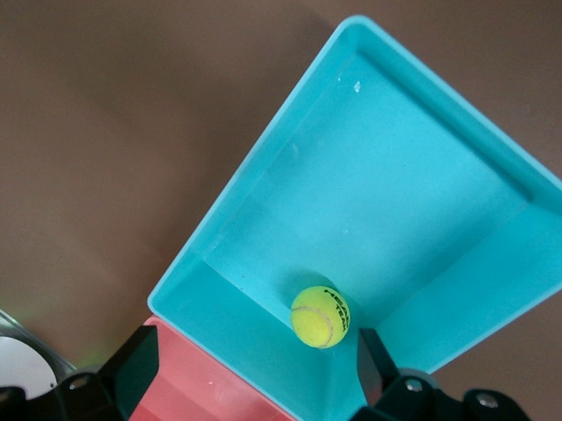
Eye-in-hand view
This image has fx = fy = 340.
> Lateral offset direction of the blue bin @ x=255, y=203 relative to the TCP: left or right?
left
> up or down in the picture so the gripper points at the blue bin
up
> How far is the fingertip position from the tennis ball (centimeters)?
19.5
> find the forward offset of the blue bin from the fingertips along the approach axis
Use centimeters.
21.5
